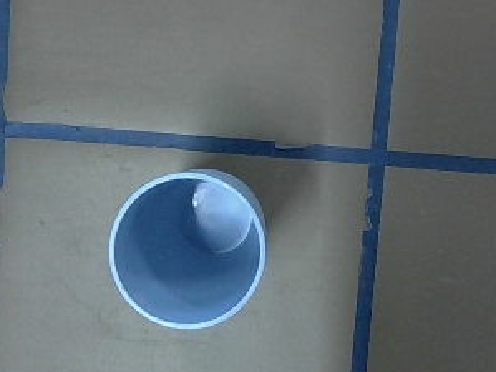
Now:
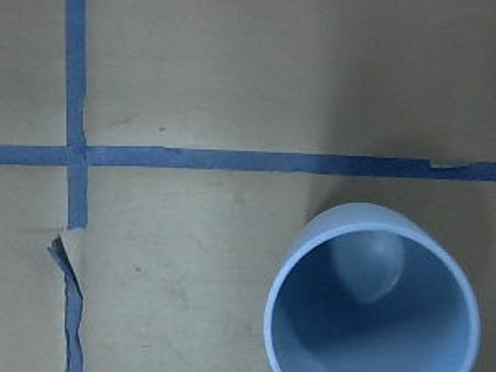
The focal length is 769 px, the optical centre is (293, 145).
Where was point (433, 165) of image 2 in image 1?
[278, 146]
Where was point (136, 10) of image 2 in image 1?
[49, 16]
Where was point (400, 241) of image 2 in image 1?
[250, 206]
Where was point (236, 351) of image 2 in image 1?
[118, 290]
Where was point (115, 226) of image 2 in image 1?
[25, 186]
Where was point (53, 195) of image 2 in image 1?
out of view
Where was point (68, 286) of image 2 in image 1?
out of view
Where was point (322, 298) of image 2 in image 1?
[186, 248]
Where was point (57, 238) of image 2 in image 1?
out of view
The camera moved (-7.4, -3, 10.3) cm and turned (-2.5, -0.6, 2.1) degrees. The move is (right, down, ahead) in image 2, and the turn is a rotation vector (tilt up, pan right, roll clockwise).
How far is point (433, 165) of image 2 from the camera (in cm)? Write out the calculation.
Same point in image 1: (278, 146)
Lens distortion: small
With the camera's turn undone = (278, 146) rotated by (2.5, 0.6, -2.1) degrees = (285, 113)
Shift in x = 285 − 433 = -148 px
Pixels from centre = 285 − 293 = -8 px
Depth = (focal length × move right − pixels from centre × move ahead) / shift = (769 × (-7.4) − (-8) × 10.3) / (-148) = (-5690.6 − (-82.4)) / (-148) = -5608.2 / (-148) = 37.9 cm
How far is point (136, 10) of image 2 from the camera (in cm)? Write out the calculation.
Same point in image 1: (49, 16)
Lens distortion: small
With the camera's turn undone = (49, 16) rotated by (2.5, 0.6, -2.1) degrees = (51, -9)
Shift in x = 51 − 136 = -85 px
Pixels from centre = 51 − 293 = -242 px
Depth = (focal length × move right − pixels from centre × move ahead) / shift = (769 × (-7.4) − (-242) × 10.3) / (-85) = (-5690.6 − (-2492.6)) / (-85) = -3198 / (-85) = 37.6 cm
